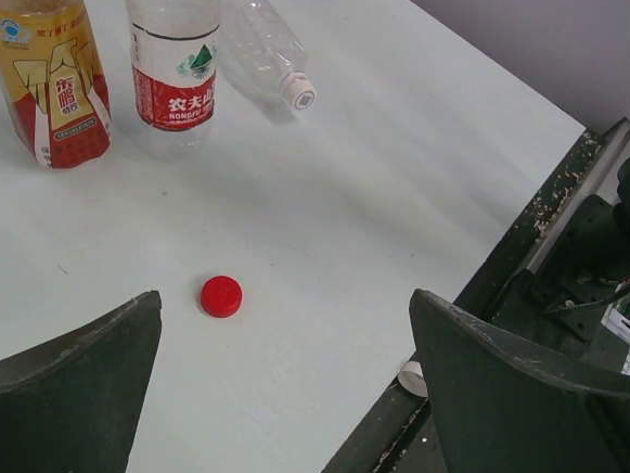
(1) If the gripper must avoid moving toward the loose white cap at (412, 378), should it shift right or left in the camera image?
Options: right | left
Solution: left
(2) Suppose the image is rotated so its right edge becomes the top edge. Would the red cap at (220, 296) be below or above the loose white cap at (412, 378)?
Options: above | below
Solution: below
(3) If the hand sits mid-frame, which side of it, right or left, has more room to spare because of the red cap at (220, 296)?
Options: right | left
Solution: right
